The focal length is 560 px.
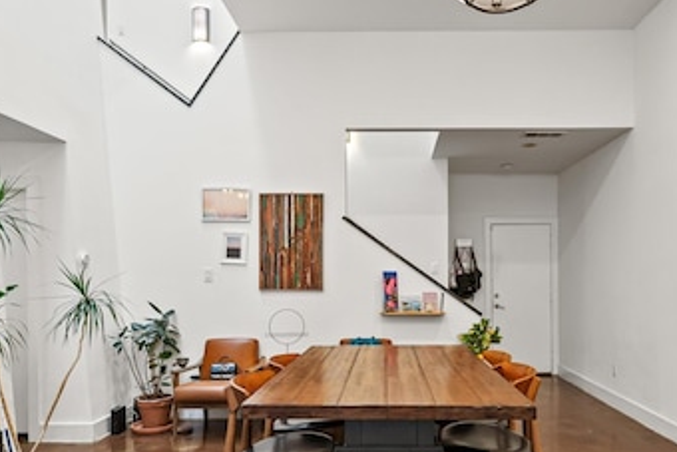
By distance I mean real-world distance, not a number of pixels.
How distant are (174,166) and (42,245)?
51.8 inches

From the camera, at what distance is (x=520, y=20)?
4917mm

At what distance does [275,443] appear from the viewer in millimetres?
2307

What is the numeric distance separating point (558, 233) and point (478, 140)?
2.09 metres

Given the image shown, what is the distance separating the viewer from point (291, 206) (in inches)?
205

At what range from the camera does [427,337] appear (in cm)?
498

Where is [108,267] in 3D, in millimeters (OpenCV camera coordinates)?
(-1973, 386, 5080)

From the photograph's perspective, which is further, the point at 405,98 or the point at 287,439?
the point at 405,98

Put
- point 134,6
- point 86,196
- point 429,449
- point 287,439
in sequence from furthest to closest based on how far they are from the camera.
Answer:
point 134,6 → point 86,196 → point 287,439 → point 429,449

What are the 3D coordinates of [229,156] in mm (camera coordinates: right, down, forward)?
(-961, -612, 5332)

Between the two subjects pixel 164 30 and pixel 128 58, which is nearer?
pixel 128 58

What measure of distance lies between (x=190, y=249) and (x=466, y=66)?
3.01 meters

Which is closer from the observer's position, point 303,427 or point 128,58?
point 303,427

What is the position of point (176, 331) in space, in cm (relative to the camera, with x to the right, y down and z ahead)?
(-143, 96, 512)

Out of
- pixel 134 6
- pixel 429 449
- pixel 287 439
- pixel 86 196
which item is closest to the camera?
pixel 429 449

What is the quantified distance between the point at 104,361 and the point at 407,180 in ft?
11.5

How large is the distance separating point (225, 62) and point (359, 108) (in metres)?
1.29

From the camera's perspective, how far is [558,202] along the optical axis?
22.8ft

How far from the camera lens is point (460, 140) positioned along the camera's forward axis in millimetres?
5651

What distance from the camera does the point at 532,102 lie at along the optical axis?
505cm

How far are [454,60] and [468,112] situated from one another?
0.48m

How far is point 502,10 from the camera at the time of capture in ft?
8.43

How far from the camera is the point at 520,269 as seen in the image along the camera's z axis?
6933 millimetres
